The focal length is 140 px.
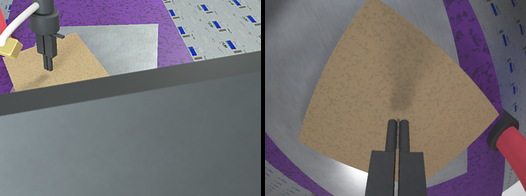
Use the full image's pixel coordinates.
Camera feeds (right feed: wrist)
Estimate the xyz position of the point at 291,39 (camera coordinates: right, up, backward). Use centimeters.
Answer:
(-13.7, 7.9, -14.0)

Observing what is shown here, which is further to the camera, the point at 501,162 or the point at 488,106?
the point at 501,162

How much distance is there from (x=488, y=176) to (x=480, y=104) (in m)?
0.374

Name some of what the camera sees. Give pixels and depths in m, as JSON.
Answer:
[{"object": "box", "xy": [394, 86], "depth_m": 0.153}]

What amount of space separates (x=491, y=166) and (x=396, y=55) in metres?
0.424

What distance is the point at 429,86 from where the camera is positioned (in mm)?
157

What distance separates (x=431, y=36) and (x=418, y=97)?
0.077 metres

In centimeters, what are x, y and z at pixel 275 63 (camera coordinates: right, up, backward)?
(-17.7, 5.4, -14.9)

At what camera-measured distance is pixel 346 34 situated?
4.88 inches

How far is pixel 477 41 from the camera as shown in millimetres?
164

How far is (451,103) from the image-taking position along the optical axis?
169 millimetres

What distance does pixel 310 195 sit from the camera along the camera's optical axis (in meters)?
1.493

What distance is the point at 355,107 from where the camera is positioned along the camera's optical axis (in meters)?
0.160

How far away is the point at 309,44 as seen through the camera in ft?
0.484

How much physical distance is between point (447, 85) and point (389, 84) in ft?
0.226

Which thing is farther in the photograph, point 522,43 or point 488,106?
point 522,43

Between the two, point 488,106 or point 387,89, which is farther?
point 488,106

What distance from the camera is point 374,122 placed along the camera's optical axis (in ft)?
0.562
